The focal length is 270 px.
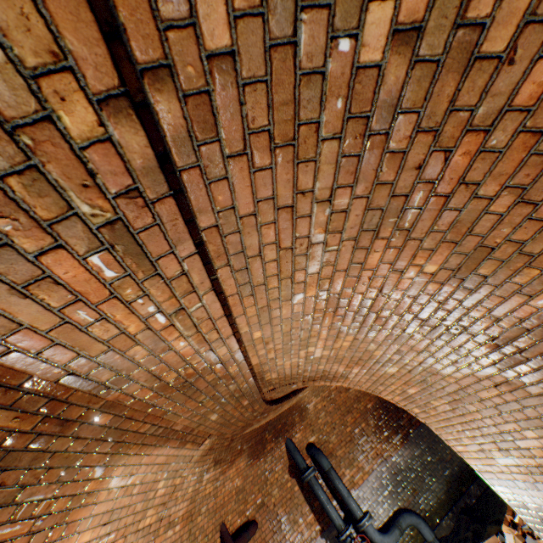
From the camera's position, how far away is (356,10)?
76cm

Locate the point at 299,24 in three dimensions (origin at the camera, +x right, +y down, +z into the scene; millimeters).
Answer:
(80, -693, 760)

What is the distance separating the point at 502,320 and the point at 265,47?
2.22 m

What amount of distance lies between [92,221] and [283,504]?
8.19 metres

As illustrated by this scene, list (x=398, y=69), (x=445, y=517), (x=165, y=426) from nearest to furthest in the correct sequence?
(x=398, y=69)
(x=165, y=426)
(x=445, y=517)

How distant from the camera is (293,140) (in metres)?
1.04

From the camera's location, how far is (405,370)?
10.5 ft

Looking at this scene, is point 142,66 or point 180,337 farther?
point 180,337

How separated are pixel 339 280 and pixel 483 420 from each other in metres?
2.60

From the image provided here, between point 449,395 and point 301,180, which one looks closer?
point 301,180

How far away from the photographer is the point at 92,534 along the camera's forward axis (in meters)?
2.24

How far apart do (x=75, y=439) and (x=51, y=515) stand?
0.57 metres

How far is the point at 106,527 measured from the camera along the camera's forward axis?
2.40 metres

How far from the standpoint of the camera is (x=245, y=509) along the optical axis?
5.90 meters

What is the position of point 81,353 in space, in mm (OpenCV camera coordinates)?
(-826, 355, 1177)

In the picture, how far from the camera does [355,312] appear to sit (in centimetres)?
235

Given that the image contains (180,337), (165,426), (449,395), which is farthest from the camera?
(449,395)

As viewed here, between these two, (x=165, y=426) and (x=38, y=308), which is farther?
(x=165, y=426)

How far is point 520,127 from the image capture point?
101 centimetres

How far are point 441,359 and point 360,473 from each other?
6.71 meters

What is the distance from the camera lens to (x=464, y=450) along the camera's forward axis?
362 cm

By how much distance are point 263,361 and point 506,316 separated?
220cm

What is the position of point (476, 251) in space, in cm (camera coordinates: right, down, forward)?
(116, -11, 154)
